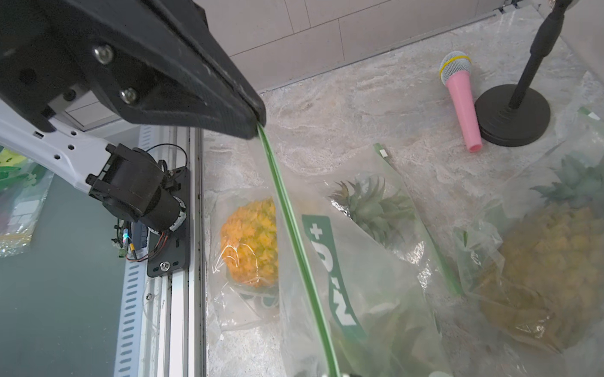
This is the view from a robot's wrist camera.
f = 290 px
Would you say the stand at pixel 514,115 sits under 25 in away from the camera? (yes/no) Yes.
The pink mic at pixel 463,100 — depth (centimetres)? 47.6
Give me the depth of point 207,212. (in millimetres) 548
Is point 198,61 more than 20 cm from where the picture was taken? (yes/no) No.
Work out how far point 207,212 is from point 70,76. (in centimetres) 40.6
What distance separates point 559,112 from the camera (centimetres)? 45.3
